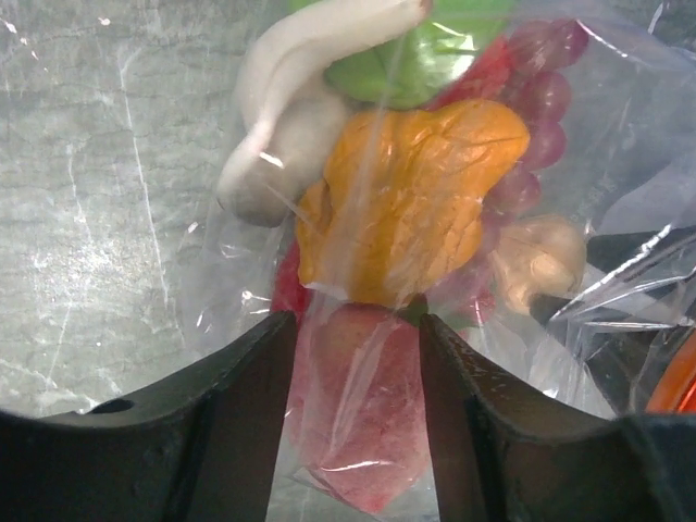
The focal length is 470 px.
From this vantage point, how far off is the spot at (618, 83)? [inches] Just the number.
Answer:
8.0
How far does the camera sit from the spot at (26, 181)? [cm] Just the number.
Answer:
17.0
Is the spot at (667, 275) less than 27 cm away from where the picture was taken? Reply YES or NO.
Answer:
YES.
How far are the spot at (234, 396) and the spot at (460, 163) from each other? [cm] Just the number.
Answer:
10.4
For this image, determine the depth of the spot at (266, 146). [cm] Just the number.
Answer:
16.0
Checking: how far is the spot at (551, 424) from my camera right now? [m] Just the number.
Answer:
0.063
